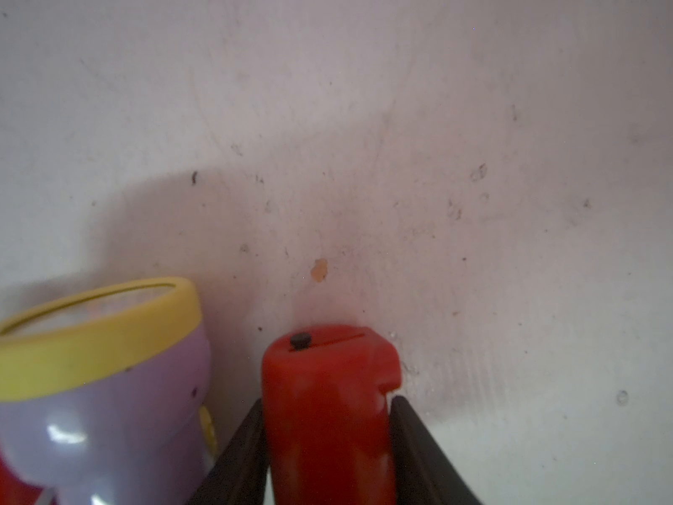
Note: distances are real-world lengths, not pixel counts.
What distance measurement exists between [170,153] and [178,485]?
8.6cm

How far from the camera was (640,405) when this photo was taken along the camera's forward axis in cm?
11.3

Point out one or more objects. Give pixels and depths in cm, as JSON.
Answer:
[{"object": "red flashlight", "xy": [328, 393], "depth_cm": 7.1}]

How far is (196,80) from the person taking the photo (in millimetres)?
88

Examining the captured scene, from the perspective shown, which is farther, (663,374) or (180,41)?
(663,374)

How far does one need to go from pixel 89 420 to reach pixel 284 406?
0.040m

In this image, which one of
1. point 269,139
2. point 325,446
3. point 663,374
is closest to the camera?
point 325,446

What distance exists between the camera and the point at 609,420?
113 millimetres

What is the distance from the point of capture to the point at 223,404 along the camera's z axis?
100 mm

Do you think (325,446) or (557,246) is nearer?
(325,446)

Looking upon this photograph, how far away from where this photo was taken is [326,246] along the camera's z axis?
0.318 ft

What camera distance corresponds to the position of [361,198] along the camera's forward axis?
96 mm

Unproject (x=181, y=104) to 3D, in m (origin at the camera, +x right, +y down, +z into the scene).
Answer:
(-0.049, -0.043, 0.088)

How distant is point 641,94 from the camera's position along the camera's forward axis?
0.100m

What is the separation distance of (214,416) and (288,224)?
70 mm

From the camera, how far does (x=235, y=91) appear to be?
89mm

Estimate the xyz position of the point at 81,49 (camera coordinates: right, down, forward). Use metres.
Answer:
(-0.078, -0.058, 0.084)

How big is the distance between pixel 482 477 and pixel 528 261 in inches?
3.15
